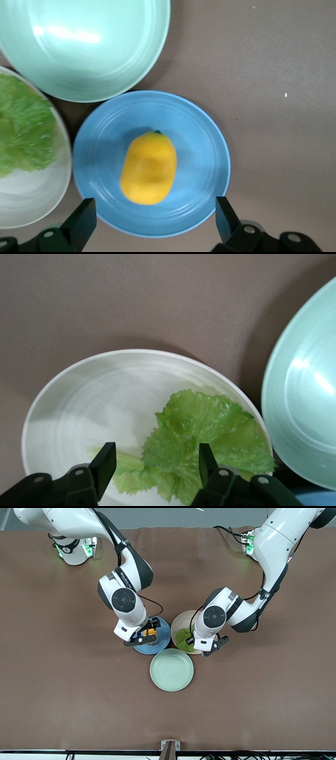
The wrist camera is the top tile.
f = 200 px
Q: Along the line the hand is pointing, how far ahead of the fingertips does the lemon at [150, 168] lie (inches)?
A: 2.1 in
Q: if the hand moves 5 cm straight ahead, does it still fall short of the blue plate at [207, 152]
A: yep
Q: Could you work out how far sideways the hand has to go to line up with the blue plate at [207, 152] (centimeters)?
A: right: 6.0 cm
